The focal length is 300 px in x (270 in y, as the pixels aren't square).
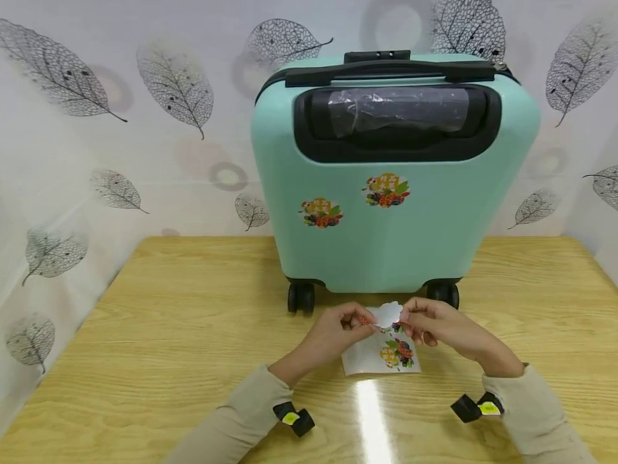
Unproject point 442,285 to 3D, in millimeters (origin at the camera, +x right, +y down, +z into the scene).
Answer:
(231, 104, 515)

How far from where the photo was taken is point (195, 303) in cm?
59.1

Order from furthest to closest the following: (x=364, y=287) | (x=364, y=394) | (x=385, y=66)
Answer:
(x=364, y=287)
(x=364, y=394)
(x=385, y=66)

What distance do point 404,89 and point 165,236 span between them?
635mm

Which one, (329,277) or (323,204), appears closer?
(323,204)

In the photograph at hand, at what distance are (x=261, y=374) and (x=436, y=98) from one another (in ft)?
1.278

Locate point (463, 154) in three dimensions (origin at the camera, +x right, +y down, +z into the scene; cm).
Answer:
(16.3, -9.1, 31.2)

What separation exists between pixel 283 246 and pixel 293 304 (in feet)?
0.453

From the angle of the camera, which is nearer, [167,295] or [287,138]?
[287,138]

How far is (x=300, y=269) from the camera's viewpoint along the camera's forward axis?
0.487 m

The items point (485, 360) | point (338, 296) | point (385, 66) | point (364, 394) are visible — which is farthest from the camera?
point (338, 296)

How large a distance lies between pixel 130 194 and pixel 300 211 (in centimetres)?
44.9

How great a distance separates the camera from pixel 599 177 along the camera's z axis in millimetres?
543

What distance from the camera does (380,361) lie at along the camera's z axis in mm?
468

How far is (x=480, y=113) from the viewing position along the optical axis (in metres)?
0.280

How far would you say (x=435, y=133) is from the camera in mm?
300

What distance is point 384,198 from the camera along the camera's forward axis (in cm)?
35.9

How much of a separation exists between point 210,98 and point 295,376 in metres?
0.462

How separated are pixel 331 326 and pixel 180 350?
0.283 m

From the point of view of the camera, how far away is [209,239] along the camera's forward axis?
28.60 inches

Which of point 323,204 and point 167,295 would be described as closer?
point 323,204

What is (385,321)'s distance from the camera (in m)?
0.424

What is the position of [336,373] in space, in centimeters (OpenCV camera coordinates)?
(4.4, 24.3, 47.0)
